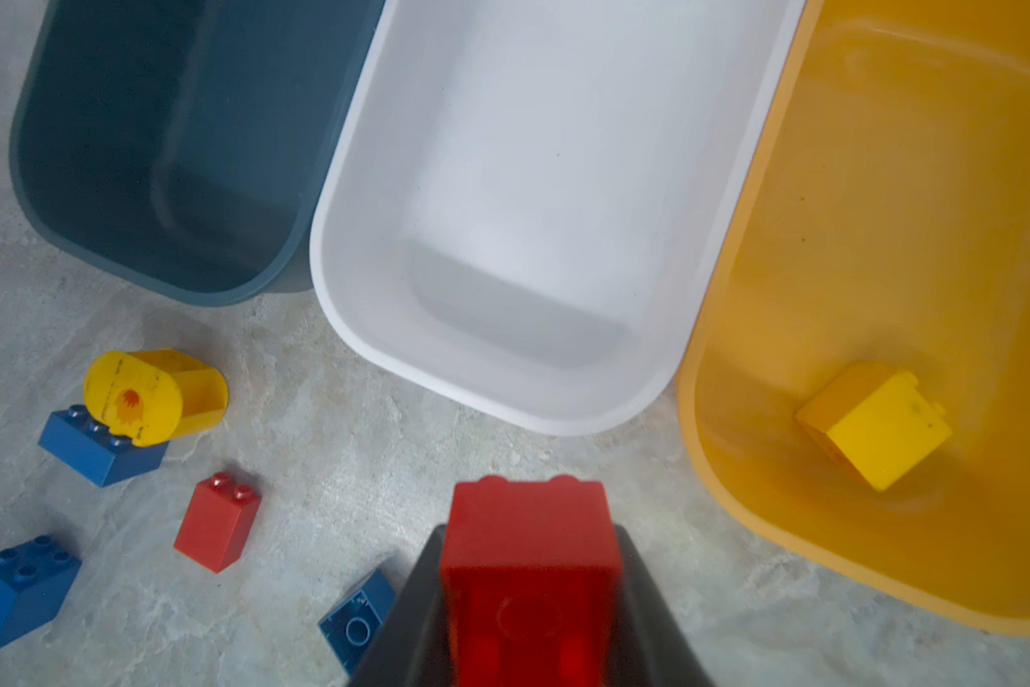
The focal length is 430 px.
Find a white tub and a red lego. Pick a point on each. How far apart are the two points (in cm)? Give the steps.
White tub: at (568, 81), depth ≈ 23.5 cm
Red lego: at (530, 566), depth ≈ 7.2 cm
Offset across the image ≈ 15.7 cm
Depth offset = 23.5 - 7.2 = 16.3 cm
Total distance = sqrt(offset across the image^2 + depth offset^2) = sqrt(15.7^2 + 16.3^2) = 22.6 cm
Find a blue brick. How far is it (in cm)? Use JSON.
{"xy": [102, 455], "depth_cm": 23.4}
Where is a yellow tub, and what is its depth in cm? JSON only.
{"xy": [949, 238], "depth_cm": 20.9}
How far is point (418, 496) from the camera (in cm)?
24.3
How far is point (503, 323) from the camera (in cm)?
23.6
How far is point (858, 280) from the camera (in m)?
0.214
